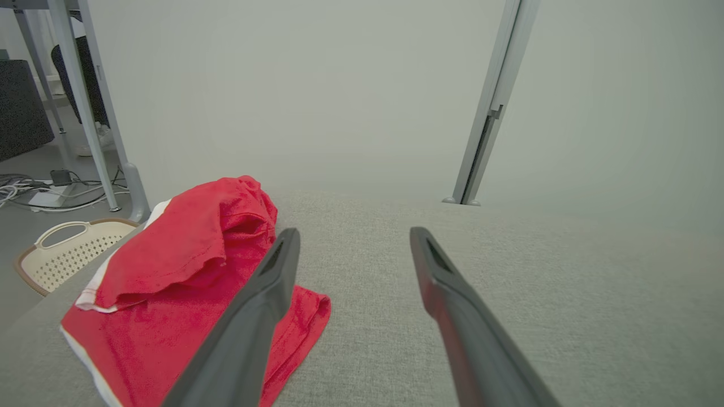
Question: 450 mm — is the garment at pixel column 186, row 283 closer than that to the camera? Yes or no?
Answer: Yes

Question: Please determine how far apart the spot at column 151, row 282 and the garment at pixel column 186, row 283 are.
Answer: 27 mm

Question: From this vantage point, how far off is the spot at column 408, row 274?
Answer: 286 mm

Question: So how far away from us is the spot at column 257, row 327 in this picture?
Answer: 67 mm

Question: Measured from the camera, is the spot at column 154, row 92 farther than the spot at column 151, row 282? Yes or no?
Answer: Yes

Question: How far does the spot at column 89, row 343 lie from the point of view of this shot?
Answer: 188 mm

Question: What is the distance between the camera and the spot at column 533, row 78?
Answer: 647 mm

